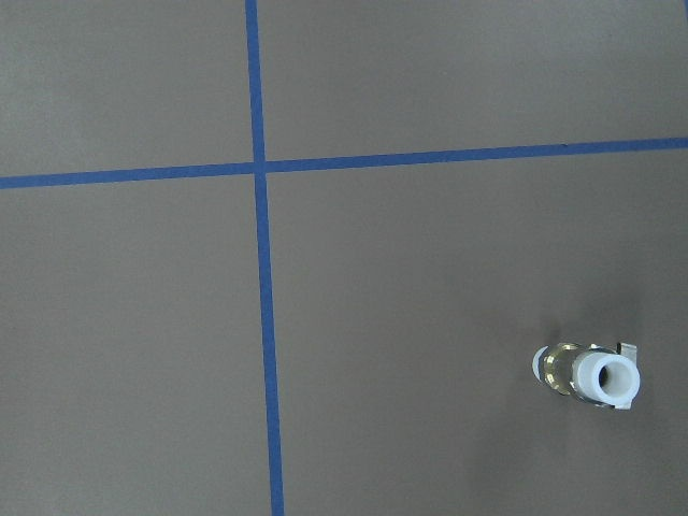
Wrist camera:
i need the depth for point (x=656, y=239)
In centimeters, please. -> 43.7 centimeters, roughly.
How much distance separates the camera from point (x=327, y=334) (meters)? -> It's roughly 0.421 meters from the lens.
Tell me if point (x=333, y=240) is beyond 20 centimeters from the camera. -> Yes
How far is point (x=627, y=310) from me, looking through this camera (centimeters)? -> 43.0 centimeters.
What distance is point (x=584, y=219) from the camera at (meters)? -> Point (x=584, y=219) sits about 0.437 meters away.
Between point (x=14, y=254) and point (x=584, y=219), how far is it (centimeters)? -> Looks like 49.0 centimeters.
